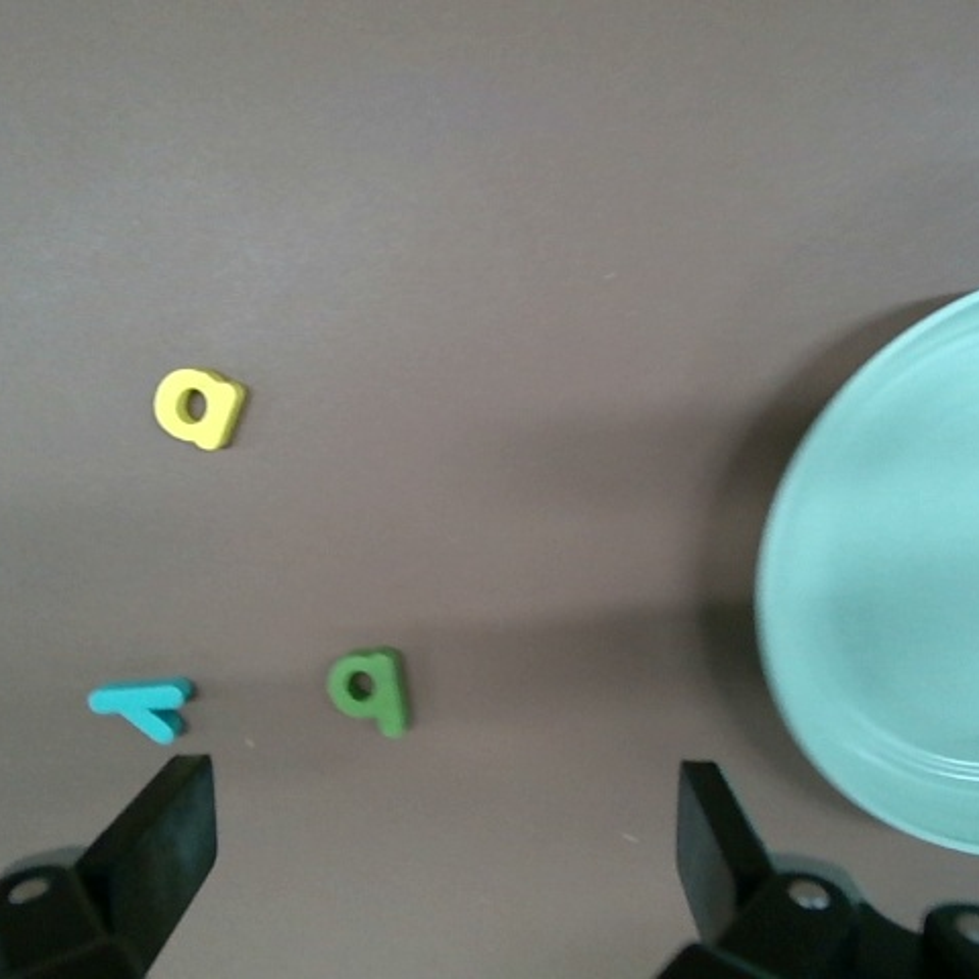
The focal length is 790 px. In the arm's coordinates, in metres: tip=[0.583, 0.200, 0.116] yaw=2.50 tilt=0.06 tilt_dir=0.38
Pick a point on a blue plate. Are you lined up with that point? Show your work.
Blue plate: pixel (955, 561)
Spot straight below the gripper: (481, 604)
Offset right in the image ≈ 0.163 m
Offset up in the image ≈ 0.016 m
Image right, in the arm's axes = (cos(yaw), sin(yaw)) = (cos(2.50), sin(2.50)) = (-0.801, 0.598)
Image up, in the arm's axes = (-sin(yaw), cos(yaw)) = (-0.598, -0.801)
Move = offset right × image right + offset up × image up = 0.163 × (-0.801, 0.598) + 0.016 × (-0.598, -0.801) = (-0.140, 0.085) m
Goal = tip + move = (0.583, 0.200) + (-0.140, 0.085) = (0.443, 0.285) m
Distance to move = √((-0.140)² + 0.085²) = 0.164 m
Lined up (within 0.02 m)? 0.164 ≥ 0.02, so no
